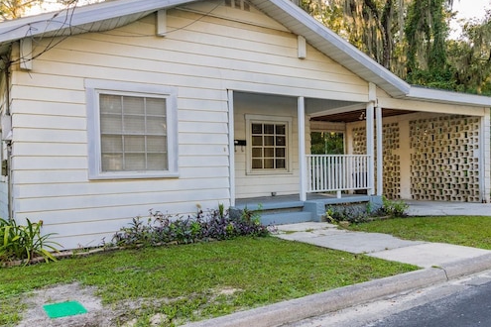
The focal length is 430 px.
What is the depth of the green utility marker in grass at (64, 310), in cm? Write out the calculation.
Opposite edges: (44, 312), (83, 306)
Real size ≈ 34.4 cm
Apparent size = √((83 − 44)² + (312 − 306)²) = 39 px
Distance = focal length × real size ÷ apparent size = 430 × 34.4 ÷ 39 = 379.3 cm
